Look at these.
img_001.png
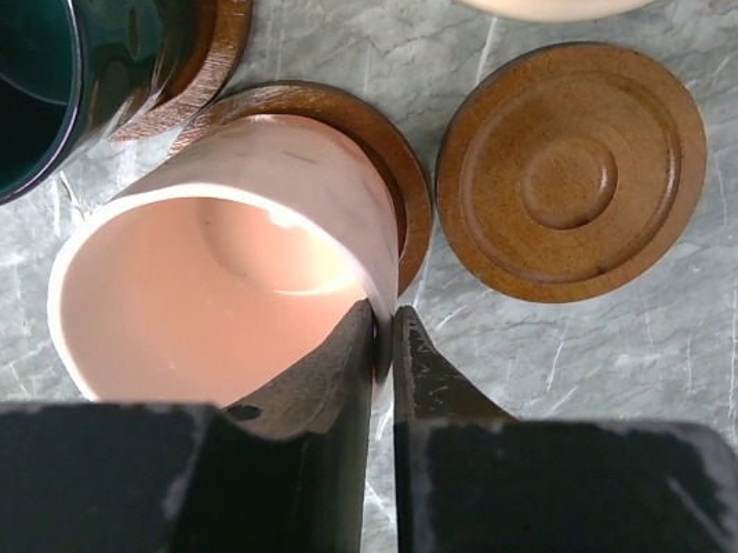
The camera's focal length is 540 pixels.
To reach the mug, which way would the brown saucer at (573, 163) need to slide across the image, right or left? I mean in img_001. Left
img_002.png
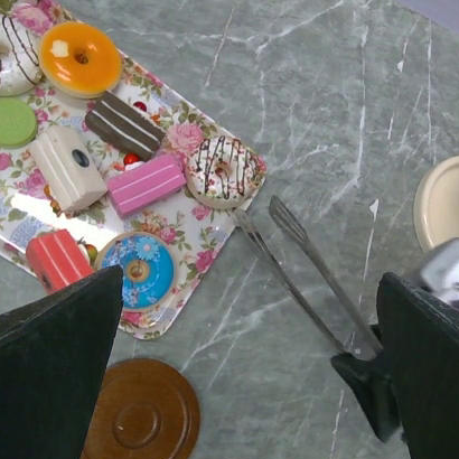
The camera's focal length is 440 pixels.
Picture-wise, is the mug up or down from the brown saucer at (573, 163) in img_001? Down
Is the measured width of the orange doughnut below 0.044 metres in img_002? No
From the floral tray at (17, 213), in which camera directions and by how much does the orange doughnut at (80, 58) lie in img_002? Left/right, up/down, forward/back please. Right by 0.049 metres, up by 0.138 metres and forward by 0.012 metres
